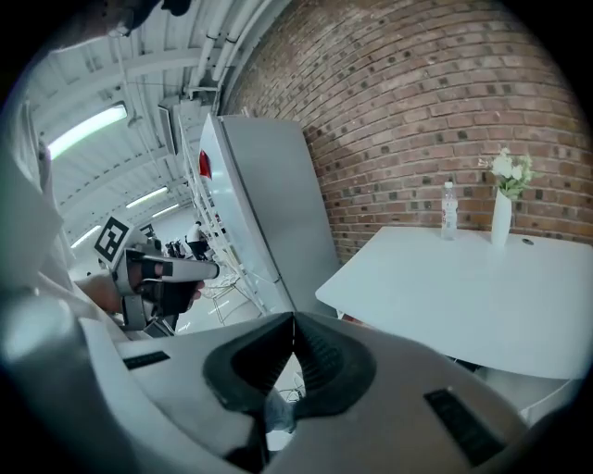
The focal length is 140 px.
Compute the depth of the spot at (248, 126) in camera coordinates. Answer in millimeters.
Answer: Approximately 528 millimeters.
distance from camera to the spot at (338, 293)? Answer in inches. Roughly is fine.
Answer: Approximately 16 inches.
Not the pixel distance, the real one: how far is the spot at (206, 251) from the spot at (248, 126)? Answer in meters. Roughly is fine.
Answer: Approximately 3.85 meters.
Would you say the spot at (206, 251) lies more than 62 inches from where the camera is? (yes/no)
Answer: Yes.
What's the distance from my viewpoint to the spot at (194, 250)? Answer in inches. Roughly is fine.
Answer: Approximately 134 inches.
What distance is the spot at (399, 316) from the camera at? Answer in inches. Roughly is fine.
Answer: Approximately 10 inches.
